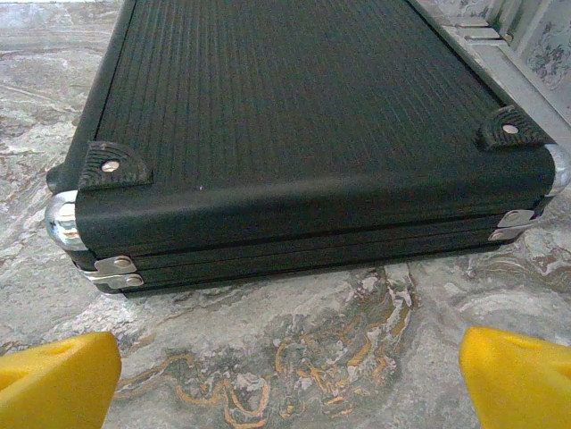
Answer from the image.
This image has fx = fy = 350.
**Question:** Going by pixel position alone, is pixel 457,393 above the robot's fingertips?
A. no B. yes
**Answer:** A. no

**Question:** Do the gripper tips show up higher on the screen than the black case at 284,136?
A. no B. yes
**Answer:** A. no

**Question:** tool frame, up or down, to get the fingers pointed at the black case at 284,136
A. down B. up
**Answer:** B. up

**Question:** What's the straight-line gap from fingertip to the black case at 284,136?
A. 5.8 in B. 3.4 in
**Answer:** B. 3.4 in

